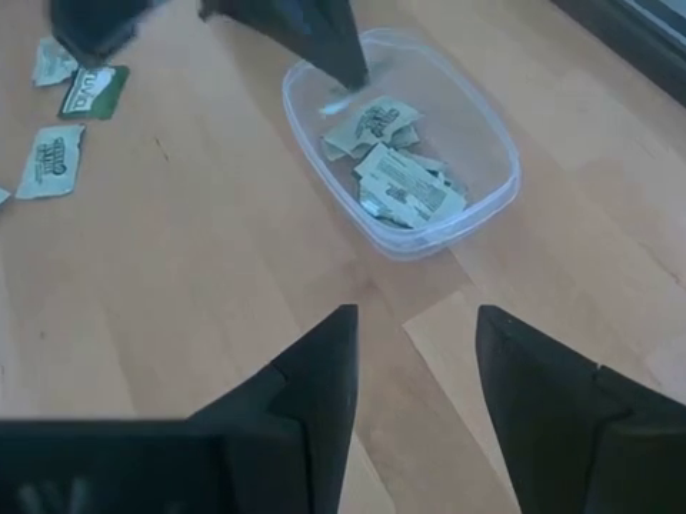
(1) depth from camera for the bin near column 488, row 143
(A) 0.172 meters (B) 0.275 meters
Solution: B
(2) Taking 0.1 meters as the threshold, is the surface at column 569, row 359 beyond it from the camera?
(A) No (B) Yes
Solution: A
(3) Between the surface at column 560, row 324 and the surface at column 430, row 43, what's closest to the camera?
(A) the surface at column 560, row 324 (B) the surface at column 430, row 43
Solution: A
